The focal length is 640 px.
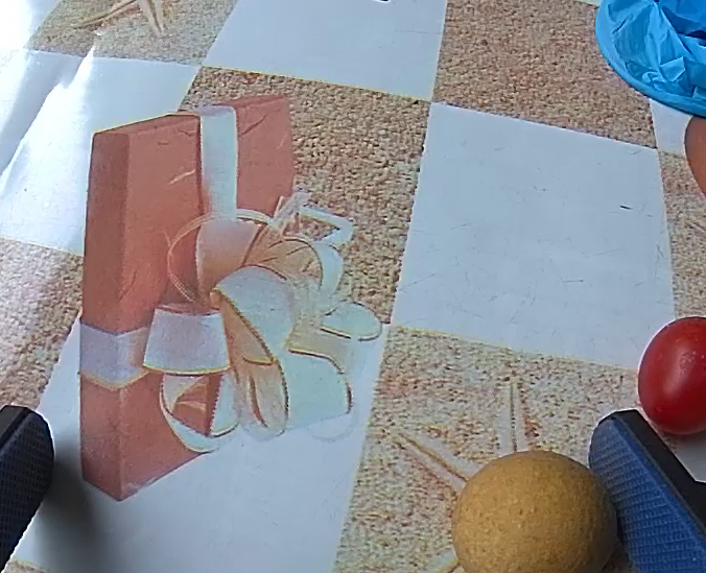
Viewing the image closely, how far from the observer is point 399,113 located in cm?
16.1

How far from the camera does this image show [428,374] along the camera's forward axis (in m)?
0.125

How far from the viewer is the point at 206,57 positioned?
170mm

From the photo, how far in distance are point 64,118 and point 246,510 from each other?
0.113 meters

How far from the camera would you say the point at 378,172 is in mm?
150

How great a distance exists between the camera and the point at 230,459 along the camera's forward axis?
0.114 m

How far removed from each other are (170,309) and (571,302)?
0.085 meters

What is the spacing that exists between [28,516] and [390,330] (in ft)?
0.255

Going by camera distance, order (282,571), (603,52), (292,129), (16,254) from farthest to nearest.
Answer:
(603,52), (292,129), (16,254), (282,571)

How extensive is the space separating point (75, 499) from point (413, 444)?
64mm

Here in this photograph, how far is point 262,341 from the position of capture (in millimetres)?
126

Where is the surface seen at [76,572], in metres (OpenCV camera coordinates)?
(-0.048, 0.053, 0.100)

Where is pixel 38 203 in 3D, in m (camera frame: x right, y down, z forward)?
(-0.076, -0.019, 0.141)

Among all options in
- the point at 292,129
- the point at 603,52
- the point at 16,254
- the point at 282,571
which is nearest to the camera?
the point at 282,571

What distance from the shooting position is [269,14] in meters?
0.181

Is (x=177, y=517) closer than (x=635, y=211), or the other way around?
(x=177, y=517)

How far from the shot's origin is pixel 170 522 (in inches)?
4.21

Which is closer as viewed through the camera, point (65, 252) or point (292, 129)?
point (65, 252)

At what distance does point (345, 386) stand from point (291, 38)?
10.6 cm

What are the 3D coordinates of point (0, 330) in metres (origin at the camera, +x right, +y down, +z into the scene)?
(-0.075, 0.011, 0.123)

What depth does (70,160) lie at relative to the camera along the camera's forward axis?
149 millimetres

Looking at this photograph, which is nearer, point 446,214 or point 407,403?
point 407,403

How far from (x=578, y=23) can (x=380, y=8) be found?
0.215ft
